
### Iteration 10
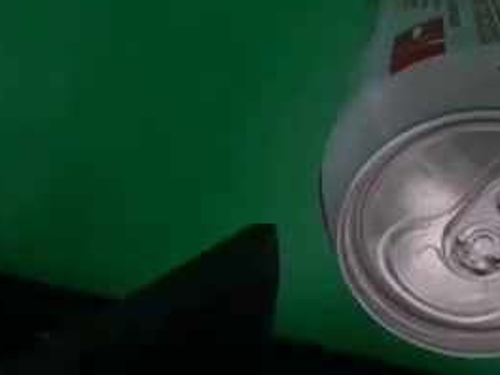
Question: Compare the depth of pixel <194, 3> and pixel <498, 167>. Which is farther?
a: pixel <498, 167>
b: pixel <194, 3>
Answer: b

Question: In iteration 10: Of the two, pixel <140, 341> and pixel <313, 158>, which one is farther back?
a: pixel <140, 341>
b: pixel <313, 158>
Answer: b

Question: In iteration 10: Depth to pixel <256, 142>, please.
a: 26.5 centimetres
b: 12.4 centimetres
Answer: a


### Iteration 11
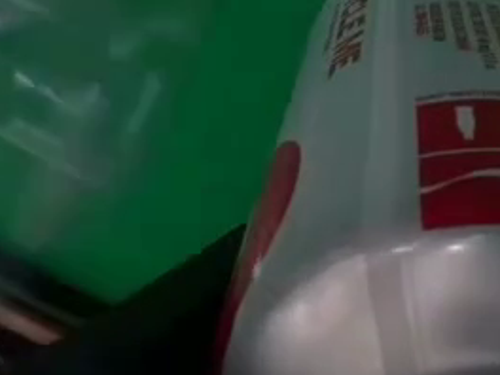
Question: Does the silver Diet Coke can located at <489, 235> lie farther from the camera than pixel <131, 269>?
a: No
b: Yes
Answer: a

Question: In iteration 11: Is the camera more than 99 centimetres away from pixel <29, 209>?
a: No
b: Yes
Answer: a

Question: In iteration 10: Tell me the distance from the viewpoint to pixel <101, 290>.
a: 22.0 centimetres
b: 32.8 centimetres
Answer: b

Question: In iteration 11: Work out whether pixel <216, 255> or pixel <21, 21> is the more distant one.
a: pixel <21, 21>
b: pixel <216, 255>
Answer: a

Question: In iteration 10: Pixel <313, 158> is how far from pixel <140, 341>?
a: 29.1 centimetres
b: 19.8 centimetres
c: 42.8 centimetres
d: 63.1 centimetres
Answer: b

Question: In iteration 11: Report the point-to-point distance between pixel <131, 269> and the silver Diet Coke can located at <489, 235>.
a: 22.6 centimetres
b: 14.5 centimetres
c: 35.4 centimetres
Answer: c

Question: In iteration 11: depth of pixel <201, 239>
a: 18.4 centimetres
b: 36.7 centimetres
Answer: b

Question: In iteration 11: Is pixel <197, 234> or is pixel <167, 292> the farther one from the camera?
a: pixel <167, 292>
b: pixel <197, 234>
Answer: b

